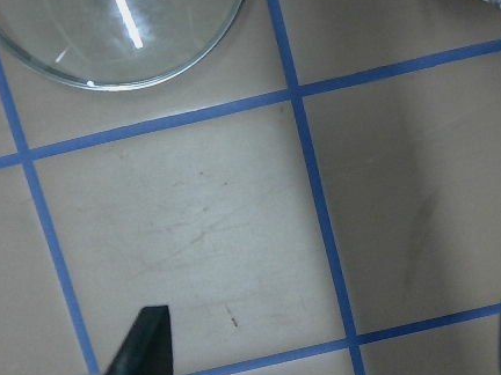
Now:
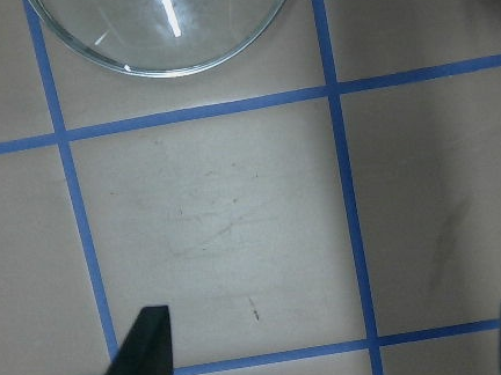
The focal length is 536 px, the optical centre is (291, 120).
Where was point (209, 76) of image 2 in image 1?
[171, 87]
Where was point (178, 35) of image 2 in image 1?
[138, 47]
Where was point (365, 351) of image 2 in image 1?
[346, 350]
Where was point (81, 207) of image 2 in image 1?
[50, 226]
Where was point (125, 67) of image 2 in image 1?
[87, 83]
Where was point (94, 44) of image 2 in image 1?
[54, 62]
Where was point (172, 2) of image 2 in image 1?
[127, 15]
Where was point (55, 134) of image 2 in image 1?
[18, 154]
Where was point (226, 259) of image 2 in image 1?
[200, 269]
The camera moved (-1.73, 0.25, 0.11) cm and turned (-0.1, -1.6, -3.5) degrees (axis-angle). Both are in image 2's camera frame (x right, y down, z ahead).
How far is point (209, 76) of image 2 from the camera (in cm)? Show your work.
In image 1: (171, 87)
Lens distortion: small
Corrected for the turn = (171, 87) rotated by (0.1, 1.6, 3.5) degrees = (189, 79)
Shift in x = 189 - 209 = -20 px
Pixels from centre = 189 - 291 = -102 px
Depth = (focal length * move right - pixels from centre * move ahead) / shift = (536 * (-1.73) - (-102) * 0.11) / (-20) = (-927.28 - (-11.22)) / (-20) = -916.06 / (-20) = 45.8 cm
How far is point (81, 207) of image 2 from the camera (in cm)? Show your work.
In image 1: (50, 226)
Lens distortion: small
Corrected for the turn = (50, 226) rotated by (0.1, 1.6, 3.5) degrees = (62, 209)
Shift in x = 62 - 81 = -19 px
Pixels from centre = 62 - 291 = -229 px
Depth = (focal length * move right - pixels from centre * move ahead) / shift = (536 * (-1.73) - (-229) * 0.11) / (-19) = (-927.28 - (-25.19)) / (-19) = -902.09 / (-19) = 47.5 cm
